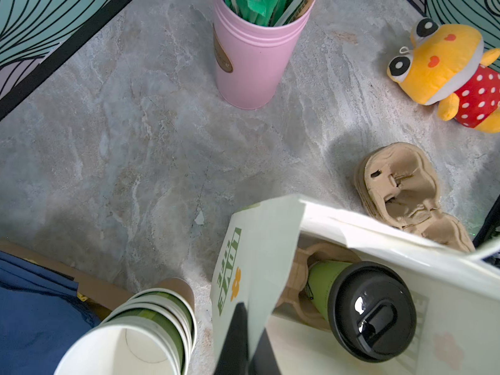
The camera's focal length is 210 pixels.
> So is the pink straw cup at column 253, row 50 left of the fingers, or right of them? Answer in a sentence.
Horizontally, the pink straw cup at column 253, row 50 is offset from the gripper to the right.
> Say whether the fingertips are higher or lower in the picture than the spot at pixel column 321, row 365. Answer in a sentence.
The fingertips are higher in the picture.
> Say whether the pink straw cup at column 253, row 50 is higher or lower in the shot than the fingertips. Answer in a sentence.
In the shot, the pink straw cup at column 253, row 50 appears higher than the fingertips.
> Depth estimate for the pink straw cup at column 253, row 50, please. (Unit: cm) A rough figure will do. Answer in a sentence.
From where the picture was taken, the pink straw cup at column 253, row 50 is about 23 cm away.
